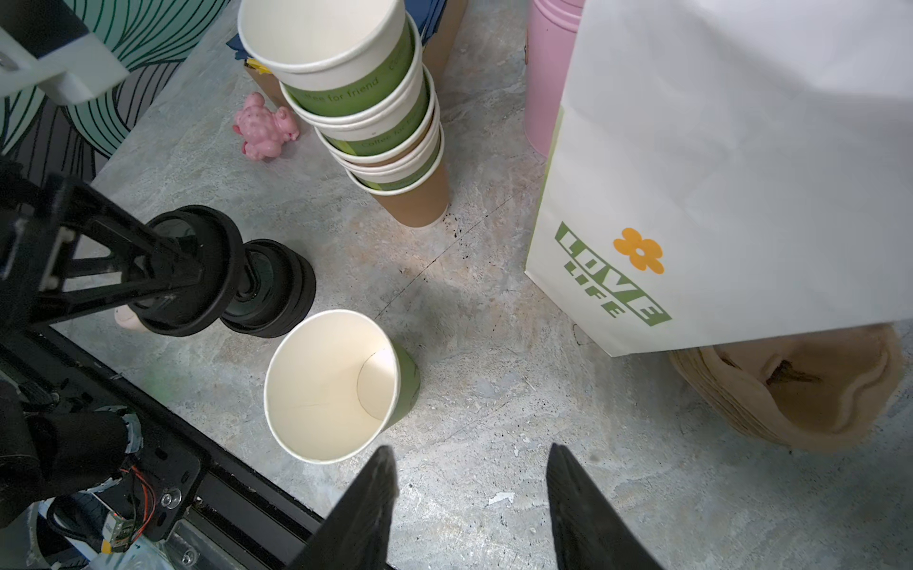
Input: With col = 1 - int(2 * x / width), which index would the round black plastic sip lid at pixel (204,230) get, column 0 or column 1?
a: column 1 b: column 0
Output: a: column 1
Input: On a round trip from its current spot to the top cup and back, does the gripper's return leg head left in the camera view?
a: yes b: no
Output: b: no
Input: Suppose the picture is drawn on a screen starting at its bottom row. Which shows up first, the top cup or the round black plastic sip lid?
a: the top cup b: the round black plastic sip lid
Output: b: the round black plastic sip lid
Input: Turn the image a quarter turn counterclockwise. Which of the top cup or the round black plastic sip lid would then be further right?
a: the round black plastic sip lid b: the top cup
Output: a: the round black plastic sip lid
